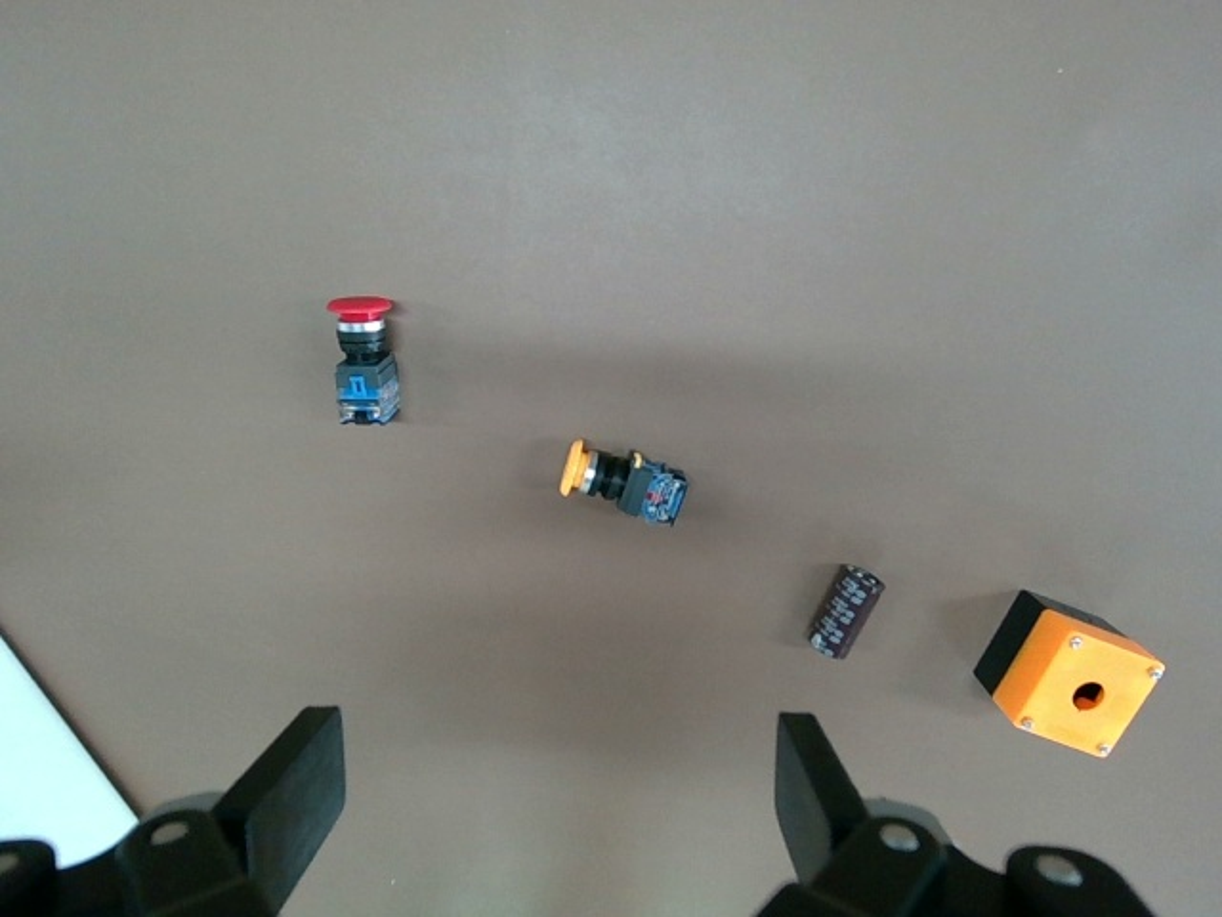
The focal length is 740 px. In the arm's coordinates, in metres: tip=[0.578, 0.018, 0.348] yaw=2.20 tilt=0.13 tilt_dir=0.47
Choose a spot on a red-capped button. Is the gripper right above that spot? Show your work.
Red-capped button: pixel (354, 310)
Going straight down, the gripper lands at: (604, 424)
Gap right in the image ≈ -0.151 m
Gap up in the image ≈ 0.079 m
Image right, in the arm's axes = (cos(yaw), sin(yaw)) = (cos(2.20), sin(2.20)) = (-0.589, 0.808)
Image up, in the arm's axes = (-sin(yaw), cos(yaw)) = (-0.808, -0.589)
Move = gap right × image right + gap up × image up = -0.151 × (-0.589, 0.808) + 0.079 × (-0.808, -0.589) = (0.025, -0.169) m
New position = tip + move = (0.578, 0.018) + (0.025, -0.169) = (0.603, -0.151) m
Length of the move = √(0.025² + (-0.169)²) = 0.171 m
Lined up (within 0.02 m)? 0.171 ≥ 0.02, so no
